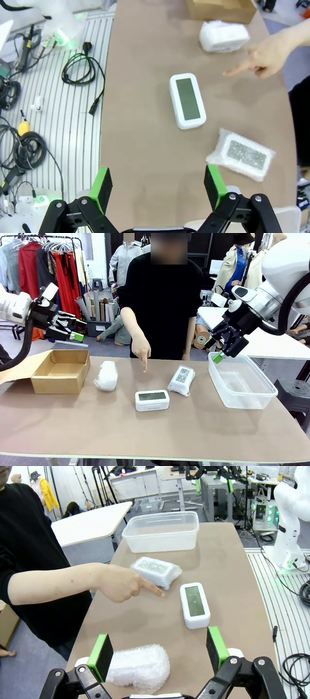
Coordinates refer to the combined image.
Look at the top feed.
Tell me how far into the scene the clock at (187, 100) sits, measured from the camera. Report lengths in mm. about 425 mm
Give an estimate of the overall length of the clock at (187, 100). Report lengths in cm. about 14.1 cm
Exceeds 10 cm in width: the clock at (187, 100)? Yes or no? no
